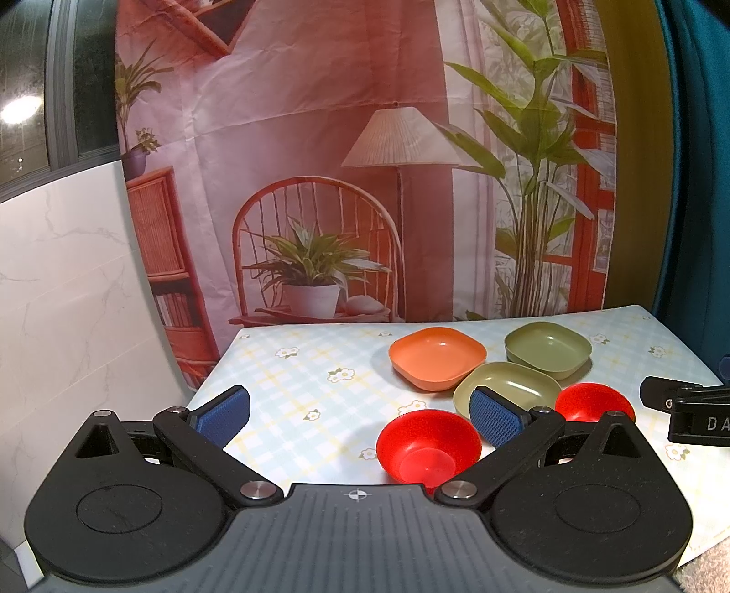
Which is the closer of the two, the spot at pixel column 160, row 102 or the spot at pixel column 607, row 351? Reply in plain English.
Answer:
Looking at the spot at pixel column 160, row 102 and the spot at pixel column 607, row 351, the camera sits closer to the spot at pixel column 607, row 351.
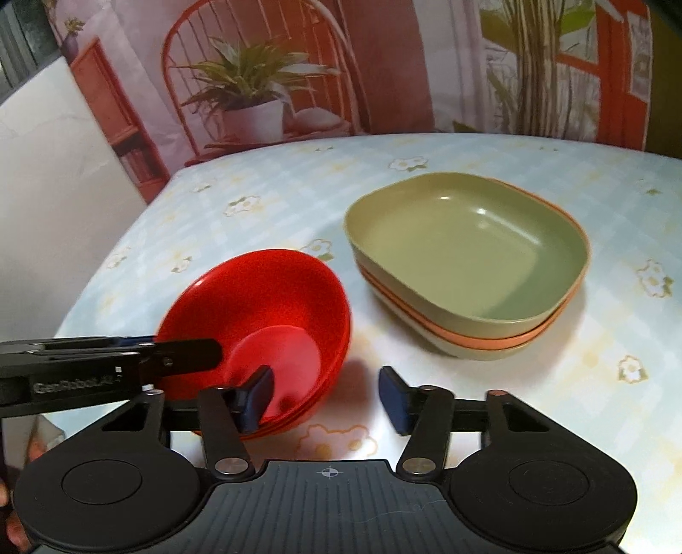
Which is the closer of the two, the spot at pixel column 215, row 180 or the spot at pixel column 96, row 317? Reply in plain English.
Answer:
Looking at the spot at pixel column 215, row 180 and the spot at pixel column 96, row 317, the camera sits closer to the spot at pixel column 96, row 317.
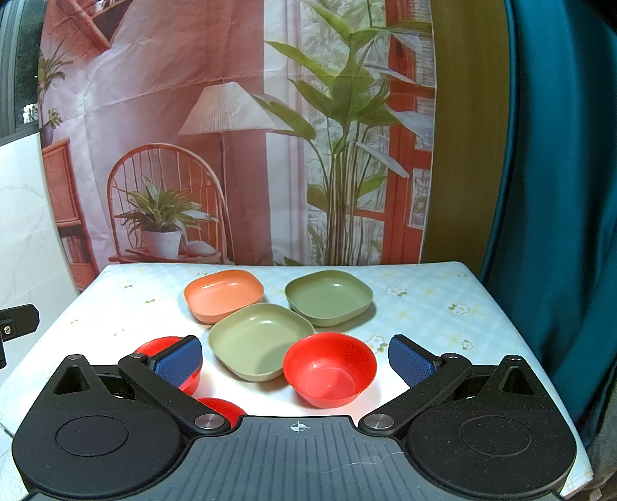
Which is the closer of the two, the spot at pixel column 535, row 253 or the spot at pixel column 169, row 51? Reply in plain English.
Answer:
Looking at the spot at pixel column 535, row 253 and the spot at pixel column 169, row 51, the camera sits closer to the spot at pixel column 535, row 253.
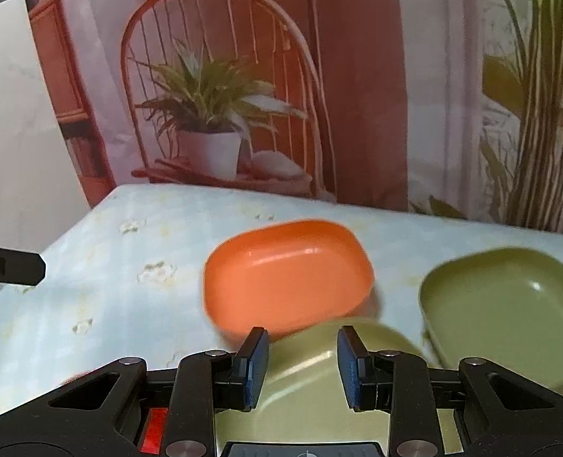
Which is the closer of the two, the spot at pixel column 464, row 190 or the spot at pixel column 562, row 56? Reply in plain English.
Answer:
Looking at the spot at pixel column 464, row 190 and the spot at pixel column 562, row 56, the camera sits closer to the spot at pixel column 562, row 56.
